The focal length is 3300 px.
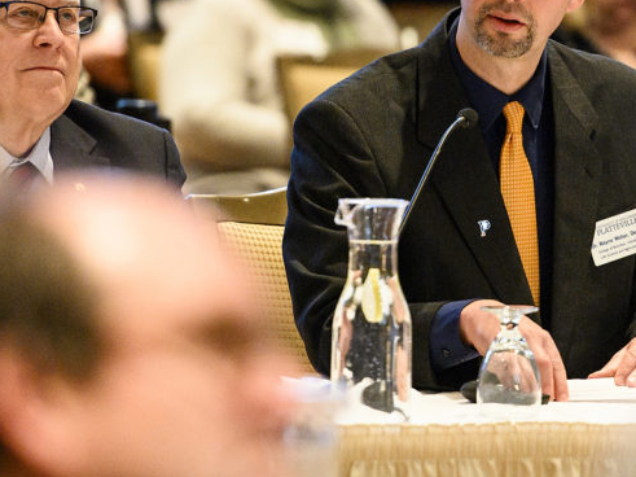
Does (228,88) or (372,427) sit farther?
(228,88)

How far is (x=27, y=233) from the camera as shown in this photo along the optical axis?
1804mm

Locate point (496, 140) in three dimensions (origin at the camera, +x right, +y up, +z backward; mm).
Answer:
(311, 170, -5733)

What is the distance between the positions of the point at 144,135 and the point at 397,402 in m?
1.59

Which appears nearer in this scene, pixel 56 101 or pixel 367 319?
pixel 367 319

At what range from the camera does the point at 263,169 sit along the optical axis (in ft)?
29.9

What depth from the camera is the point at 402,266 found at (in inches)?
219

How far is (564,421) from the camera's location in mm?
4472

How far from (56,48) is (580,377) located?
108cm

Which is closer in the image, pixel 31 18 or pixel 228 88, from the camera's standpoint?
pixel 31 18

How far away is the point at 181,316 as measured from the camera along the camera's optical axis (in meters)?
1.87

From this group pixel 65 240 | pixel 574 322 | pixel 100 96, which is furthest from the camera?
pixel 100 96

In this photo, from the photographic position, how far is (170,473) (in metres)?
1.84

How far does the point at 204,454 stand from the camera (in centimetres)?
185

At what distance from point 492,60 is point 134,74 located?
3738mm

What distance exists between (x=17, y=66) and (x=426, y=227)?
2.57 ft

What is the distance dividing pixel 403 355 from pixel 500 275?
104 cm

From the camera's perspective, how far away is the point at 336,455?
167 inches

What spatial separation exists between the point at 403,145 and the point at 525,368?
41.7 inches

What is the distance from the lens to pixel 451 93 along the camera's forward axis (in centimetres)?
572

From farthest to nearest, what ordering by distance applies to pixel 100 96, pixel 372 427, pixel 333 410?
1. pixel 100 96
2. pixel 372 427
3. pixel 333 410

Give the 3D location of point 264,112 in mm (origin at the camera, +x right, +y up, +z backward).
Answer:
(-147, 351, -9177)

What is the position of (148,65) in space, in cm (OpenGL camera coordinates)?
(-48, 49, -932)
